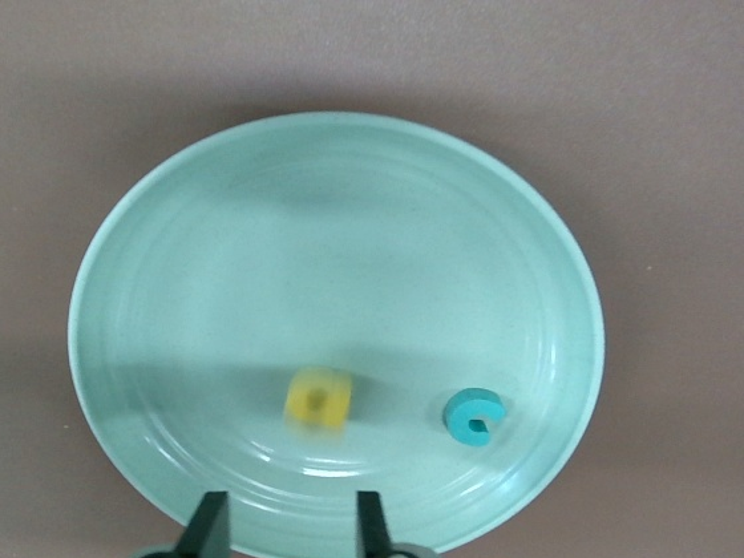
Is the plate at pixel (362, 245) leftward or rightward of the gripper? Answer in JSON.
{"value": "right"}
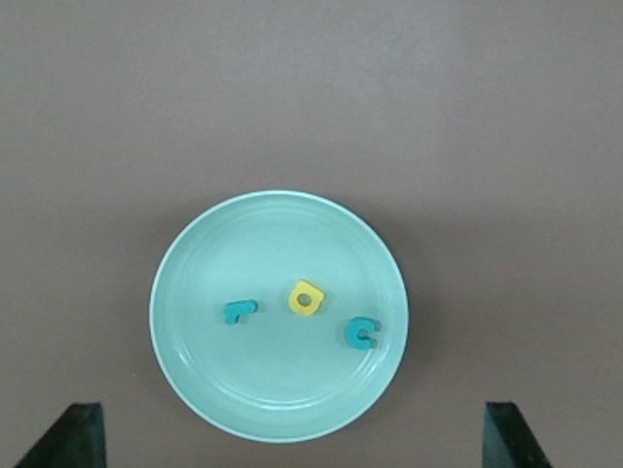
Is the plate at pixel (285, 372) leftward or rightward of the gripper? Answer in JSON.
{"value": "left"}
